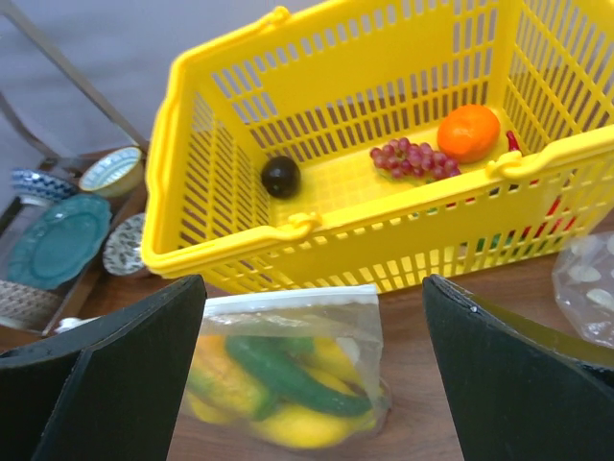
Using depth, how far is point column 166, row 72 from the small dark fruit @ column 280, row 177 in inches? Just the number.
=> 13.0
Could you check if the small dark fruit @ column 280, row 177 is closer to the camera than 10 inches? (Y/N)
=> N.
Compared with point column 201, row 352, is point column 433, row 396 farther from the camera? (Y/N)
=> Y.
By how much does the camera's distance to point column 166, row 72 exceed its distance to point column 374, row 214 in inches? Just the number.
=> 16.3
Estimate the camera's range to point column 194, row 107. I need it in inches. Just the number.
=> 18.3
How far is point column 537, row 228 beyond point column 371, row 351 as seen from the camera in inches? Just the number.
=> 3.8
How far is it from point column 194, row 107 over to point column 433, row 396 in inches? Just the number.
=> 17.3
